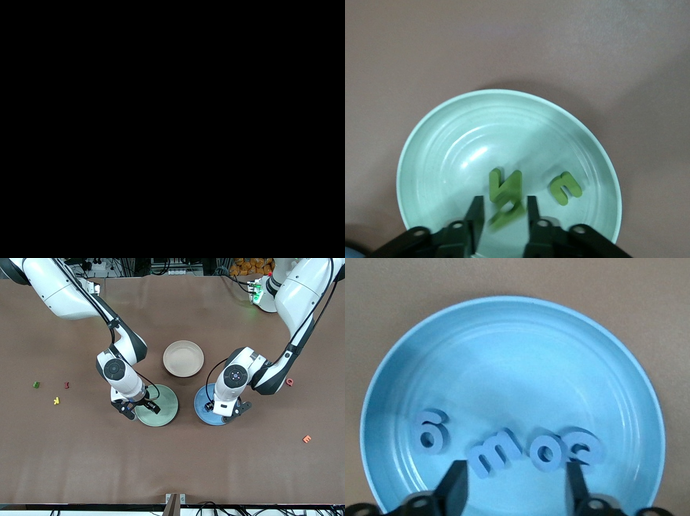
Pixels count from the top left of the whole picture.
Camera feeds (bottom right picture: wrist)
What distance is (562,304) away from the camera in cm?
19.7

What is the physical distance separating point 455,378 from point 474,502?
0.304 feet

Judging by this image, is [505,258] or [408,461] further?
[408,461]

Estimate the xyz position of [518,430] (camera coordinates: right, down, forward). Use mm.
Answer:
(1, 30, 213)

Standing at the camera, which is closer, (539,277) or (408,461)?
(539,277)

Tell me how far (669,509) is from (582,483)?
129 mm

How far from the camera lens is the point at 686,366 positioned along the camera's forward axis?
0.646 ft

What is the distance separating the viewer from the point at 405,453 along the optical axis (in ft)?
0.729

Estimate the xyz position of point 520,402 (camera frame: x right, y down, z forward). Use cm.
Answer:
(0.2, 1.0, 20.9)

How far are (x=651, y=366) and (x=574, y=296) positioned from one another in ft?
0.231

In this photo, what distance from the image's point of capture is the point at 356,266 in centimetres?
20.6

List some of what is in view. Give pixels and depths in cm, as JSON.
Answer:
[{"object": "blue plate", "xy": [518, 336], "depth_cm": 19.5}]

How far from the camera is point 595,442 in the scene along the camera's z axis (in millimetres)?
204

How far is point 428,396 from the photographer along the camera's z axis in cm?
21.3

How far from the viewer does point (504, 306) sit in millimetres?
176

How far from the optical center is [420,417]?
213mm

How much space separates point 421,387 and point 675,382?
0.172m
